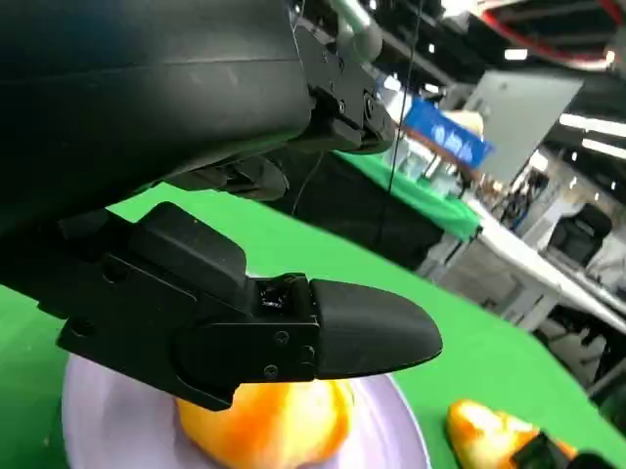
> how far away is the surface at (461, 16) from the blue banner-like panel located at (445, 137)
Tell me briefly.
Best guess: 5465 mm.
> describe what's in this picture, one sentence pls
A black robotic gripper hovers over a pale purple plate holding an orange-yellow item on a green surface, with another similarly coloured item at the lower right and a cluttered workshop-like space behind.
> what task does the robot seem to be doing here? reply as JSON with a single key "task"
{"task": "picking up or placing an orange-yellow item on a plate"}
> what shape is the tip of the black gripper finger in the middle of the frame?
It's a smooth, rounded taper, a bit like a bullet.
